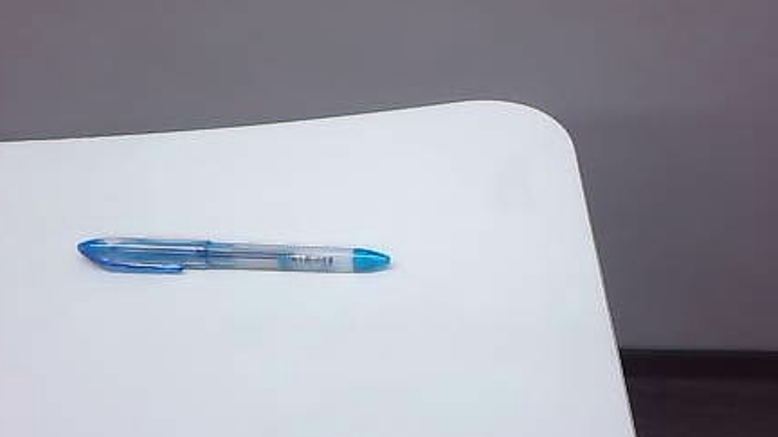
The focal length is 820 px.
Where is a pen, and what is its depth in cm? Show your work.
Location: (116, 254)
Edge pixels: (85, 255), (388, 255)
Apparent size = 388 - 85 = 303 px
Real size ≈ 15.0 cm
Distance = focal length · real size / apparent size = 820 · 15.0 / 303 = 40.6 cm
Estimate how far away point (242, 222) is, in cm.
41.7
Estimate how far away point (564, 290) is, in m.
0.367
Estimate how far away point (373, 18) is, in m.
0.797
